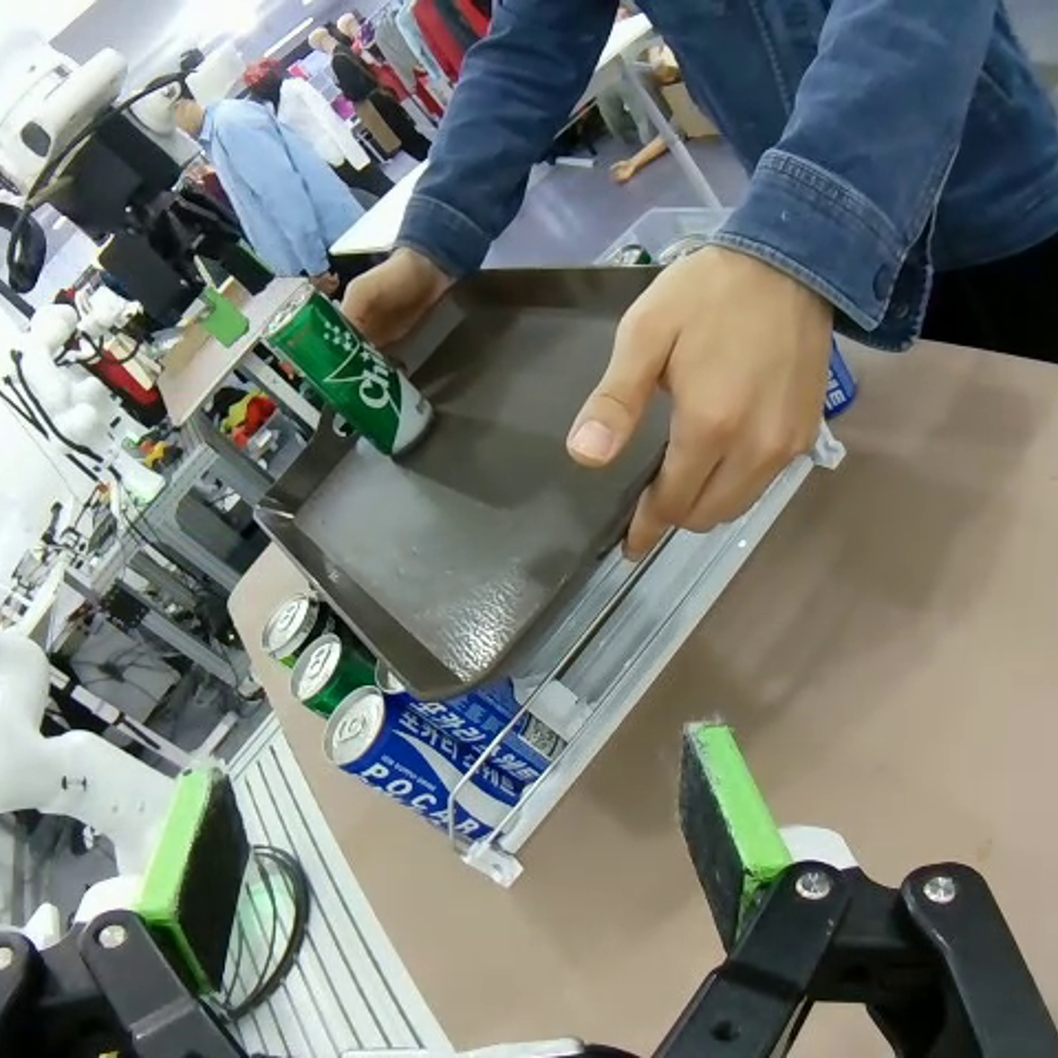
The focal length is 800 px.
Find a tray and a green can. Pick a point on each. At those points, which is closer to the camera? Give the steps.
Tray: pixel (450, 549), depth ≈ 48.1 cm
Green can: pixel (355, 380), depth ≈ 54.1 cm
Compare the depths: 48.1 < 54.1
Closer: tray
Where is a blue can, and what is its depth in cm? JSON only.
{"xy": [366, 743], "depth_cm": 43.7}
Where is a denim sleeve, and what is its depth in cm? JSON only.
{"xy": [523, 82], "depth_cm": 61.3}
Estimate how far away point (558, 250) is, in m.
3.393
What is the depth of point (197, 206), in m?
0.455
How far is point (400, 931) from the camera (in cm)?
52.2
